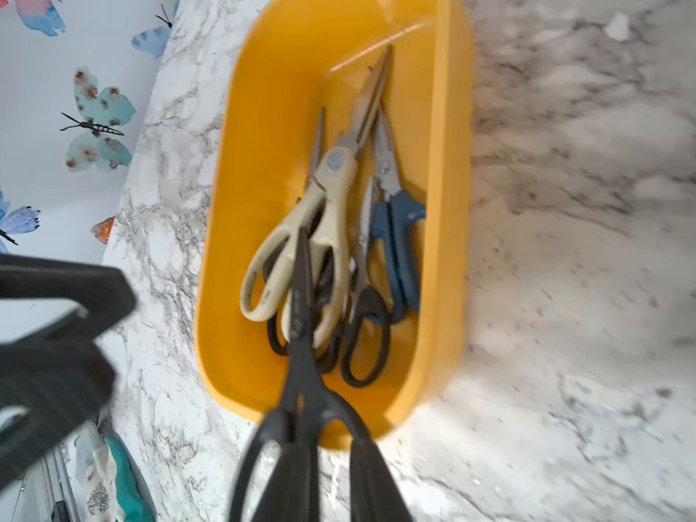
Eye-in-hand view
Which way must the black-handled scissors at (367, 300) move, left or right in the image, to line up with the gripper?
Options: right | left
left
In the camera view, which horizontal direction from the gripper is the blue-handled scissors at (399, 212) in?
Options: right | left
right
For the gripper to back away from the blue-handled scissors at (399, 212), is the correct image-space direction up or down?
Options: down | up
down
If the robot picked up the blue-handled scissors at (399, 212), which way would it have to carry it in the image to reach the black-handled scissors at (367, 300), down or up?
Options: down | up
down
